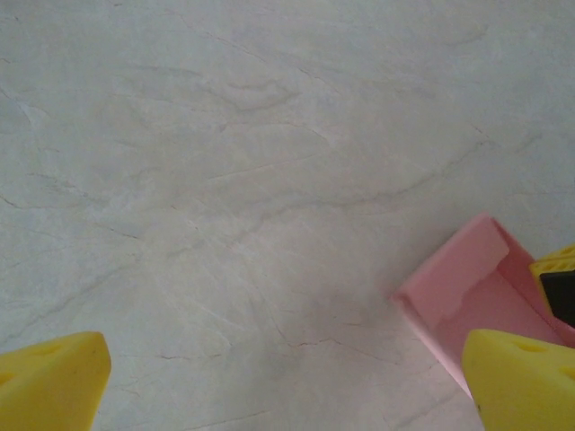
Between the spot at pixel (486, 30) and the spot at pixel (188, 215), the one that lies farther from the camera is the spot at pixel (486, 30).
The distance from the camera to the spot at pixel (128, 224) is 303 mm.
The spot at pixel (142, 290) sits 289 mm from the camera.
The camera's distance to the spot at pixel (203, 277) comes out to 296 mm.
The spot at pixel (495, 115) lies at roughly 367 mm from the camera.
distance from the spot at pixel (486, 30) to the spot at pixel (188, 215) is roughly 389 mm
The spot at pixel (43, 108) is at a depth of 324 mm.
